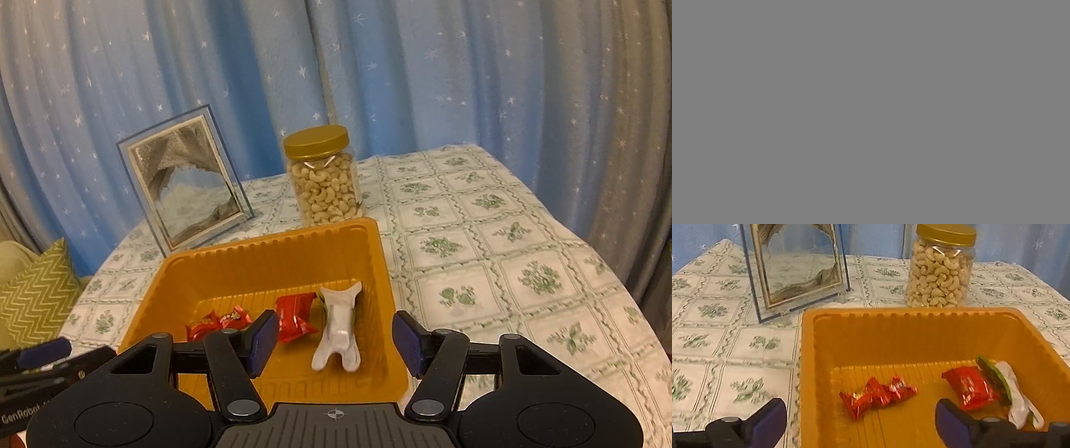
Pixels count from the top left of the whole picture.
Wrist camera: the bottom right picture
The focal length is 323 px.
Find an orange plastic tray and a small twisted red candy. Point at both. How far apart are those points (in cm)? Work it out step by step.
Orange plastic tray: at (913, 321), depth ≈ 36.5 cm
Small twisted red candy: at (877, 396), depth ≈ 31.6 cm
Gap across the image ≈ 8.8 cm
Depth gap = 36.5 - 31.6 = 4.9 cm
Distance = √(gap across the image² + depth gap²) = √(8.8² + 4.9²) = 10.1 cm
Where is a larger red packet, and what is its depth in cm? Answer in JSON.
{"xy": [972, 392], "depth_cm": 30.9}
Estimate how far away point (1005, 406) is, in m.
0.318
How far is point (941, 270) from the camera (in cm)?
45.8
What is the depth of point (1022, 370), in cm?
35.2
